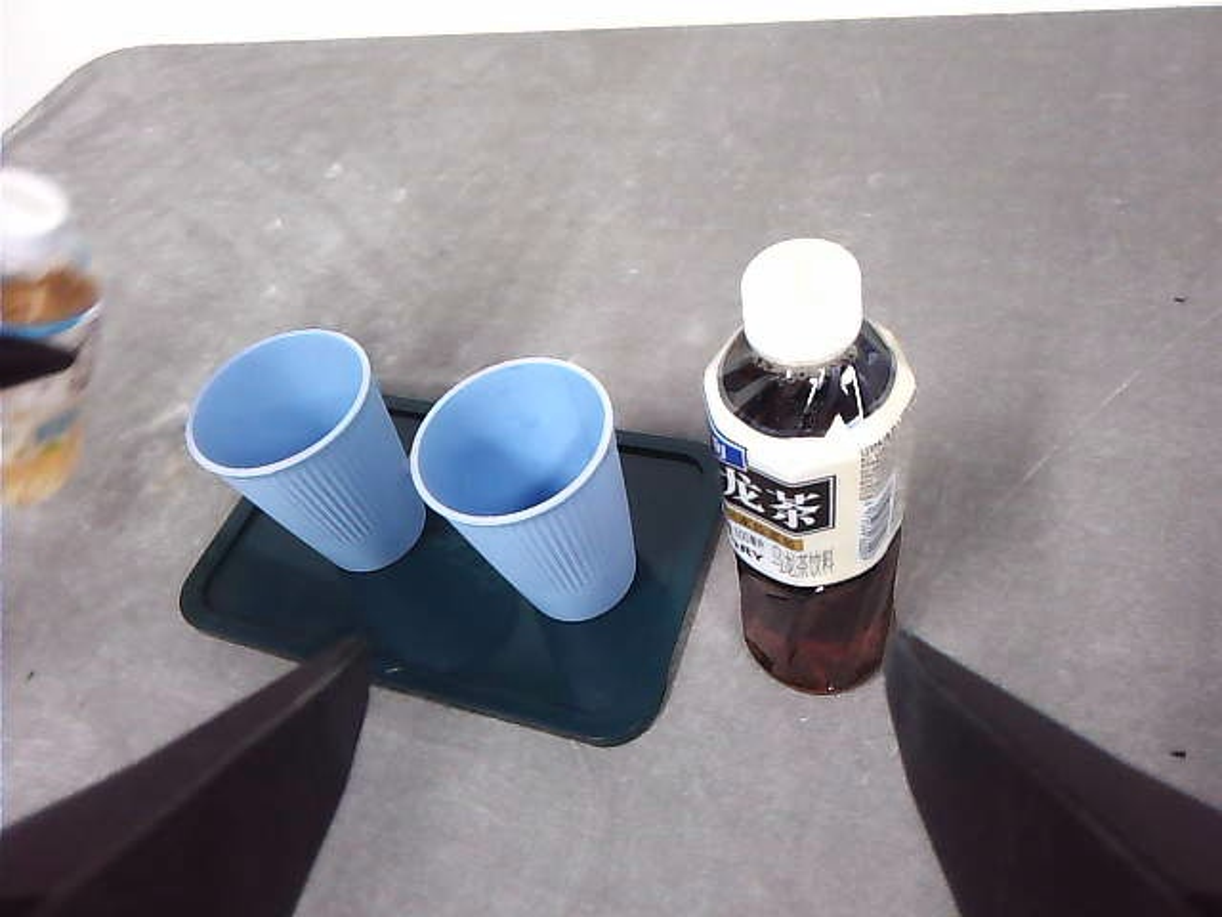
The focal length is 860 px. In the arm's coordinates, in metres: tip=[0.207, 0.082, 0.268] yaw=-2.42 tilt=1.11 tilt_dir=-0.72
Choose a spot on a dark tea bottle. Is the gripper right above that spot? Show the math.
Dark tea bottle: at (814, 497)
Where the gripper would land: below the picture
Gap right in the picture ~ 0.031 m
Gap up in the picture ~ 0.095 m
Picture right, in the arm's axes = (cos(yaw), sin(yaw)) = (cos(-2.42), sin(-2.42)) = (-0.751, -0.661)
Picture up, in the arm's axes = (-sin(yaw), cos(yaw)) = (0.661, -0.751)
Move = gap right * picture right + gap up * picture up = 0.031 * (-0.751, -0.661) + 0.095 * (0.661, -0.751) = (0.040, -0.092) m
New position = tip + move = (0.207, 0.082) + (0.040, -0.092) = (0.247, -0.010) m
Length of the move = sqrt(0.040**2 + (-0.092)**2) = 0.100 m
Lined up (within 0.02 m)? 0.100 >= 0.02, so no
